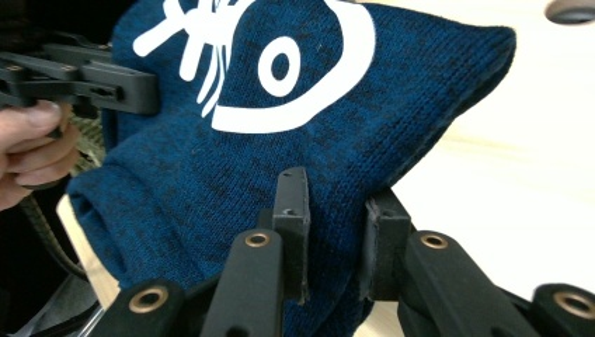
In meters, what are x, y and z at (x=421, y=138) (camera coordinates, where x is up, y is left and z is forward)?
(0.008, -0.034, 0.083)

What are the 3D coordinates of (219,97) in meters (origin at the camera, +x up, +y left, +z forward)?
(0.035, 0.039, 0.152)

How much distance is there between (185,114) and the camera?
6.96 inches

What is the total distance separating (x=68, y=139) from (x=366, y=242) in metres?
0.239

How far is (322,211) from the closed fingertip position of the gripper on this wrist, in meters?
0.025

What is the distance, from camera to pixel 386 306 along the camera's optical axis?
0.224 meters

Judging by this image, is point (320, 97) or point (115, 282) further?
point (115, 282)

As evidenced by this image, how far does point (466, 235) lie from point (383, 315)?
86 mm

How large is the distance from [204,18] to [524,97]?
266 millimetres

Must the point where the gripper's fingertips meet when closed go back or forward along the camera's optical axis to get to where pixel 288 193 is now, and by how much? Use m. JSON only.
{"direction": "back", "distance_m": 0.029}

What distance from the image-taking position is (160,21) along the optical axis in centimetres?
17.9

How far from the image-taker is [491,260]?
212 millimetres

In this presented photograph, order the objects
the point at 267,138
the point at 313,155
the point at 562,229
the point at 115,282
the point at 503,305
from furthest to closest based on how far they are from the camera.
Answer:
the point at 115,282 → the point at 562,229 → the point at 267,138 → the point at 313,155 → the point at 503,305

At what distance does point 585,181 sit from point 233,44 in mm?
251

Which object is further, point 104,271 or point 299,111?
point 104,271

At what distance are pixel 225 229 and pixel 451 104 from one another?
0.098 meters

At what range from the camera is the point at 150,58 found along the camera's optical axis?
18.1cm

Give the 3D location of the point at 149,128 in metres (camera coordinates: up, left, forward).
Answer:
(0.024, 0.091, 0.187)

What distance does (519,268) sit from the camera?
0.203 meters

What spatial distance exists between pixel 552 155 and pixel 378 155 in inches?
8.85

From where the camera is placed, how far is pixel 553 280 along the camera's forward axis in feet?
0.633

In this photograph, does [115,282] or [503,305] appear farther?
[115,282]

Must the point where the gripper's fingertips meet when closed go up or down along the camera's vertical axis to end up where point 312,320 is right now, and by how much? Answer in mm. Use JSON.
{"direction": "down", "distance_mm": 39}

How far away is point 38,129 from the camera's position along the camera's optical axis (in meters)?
0.180

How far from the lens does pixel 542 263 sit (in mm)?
200

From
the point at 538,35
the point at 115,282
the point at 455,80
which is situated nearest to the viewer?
the point at 455,80

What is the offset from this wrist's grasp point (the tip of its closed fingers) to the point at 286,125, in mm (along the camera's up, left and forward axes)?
(24, 13, 9)
